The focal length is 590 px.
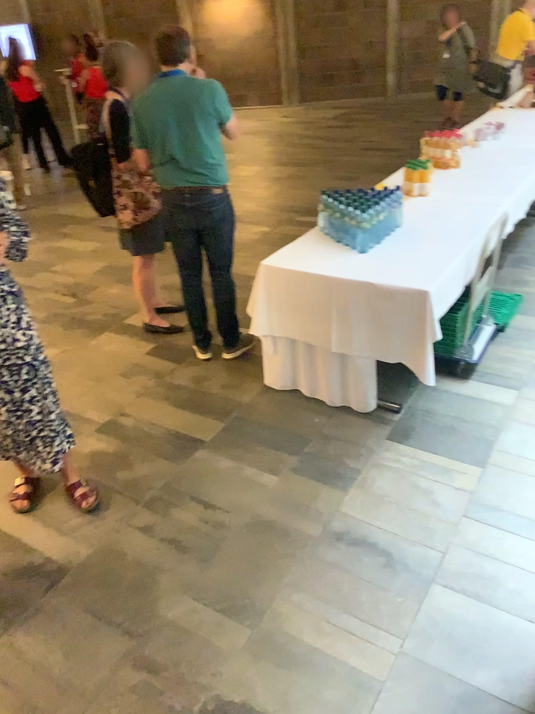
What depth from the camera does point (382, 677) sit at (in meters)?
1.82

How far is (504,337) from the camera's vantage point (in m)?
3.59

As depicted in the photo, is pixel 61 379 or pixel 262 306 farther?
pixel 61 379

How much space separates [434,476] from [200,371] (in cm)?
150

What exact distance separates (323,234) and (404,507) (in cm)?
141

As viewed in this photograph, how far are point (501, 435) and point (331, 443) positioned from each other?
0.79 metres

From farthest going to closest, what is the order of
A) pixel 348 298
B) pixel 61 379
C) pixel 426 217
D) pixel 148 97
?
pixel 61 379
pixel 426 217
pixel 148 97
pixel 348 298

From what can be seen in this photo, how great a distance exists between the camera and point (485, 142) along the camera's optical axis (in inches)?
178

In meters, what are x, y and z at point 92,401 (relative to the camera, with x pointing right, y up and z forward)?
(-0.97, -0.29, 3.29)

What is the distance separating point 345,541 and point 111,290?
300cm

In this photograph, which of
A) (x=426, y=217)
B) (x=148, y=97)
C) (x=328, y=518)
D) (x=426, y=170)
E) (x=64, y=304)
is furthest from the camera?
(x=64, y=304)

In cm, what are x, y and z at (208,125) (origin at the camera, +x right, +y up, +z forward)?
(-29, 113, 299)

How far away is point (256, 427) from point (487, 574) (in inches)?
50.1

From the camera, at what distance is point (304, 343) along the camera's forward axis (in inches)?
115

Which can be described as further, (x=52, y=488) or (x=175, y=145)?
(x=175, y=145)

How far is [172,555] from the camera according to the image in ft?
7.58

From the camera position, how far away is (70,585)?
223cm

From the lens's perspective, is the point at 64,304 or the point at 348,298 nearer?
the point at 348,298

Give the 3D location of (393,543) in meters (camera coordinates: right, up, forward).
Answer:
(0.48, -0.74, 2.26)

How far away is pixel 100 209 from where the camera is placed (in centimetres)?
336

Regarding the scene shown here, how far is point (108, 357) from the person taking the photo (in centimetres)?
369

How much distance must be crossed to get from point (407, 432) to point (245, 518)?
903 mm

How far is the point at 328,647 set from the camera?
1920 millimetres
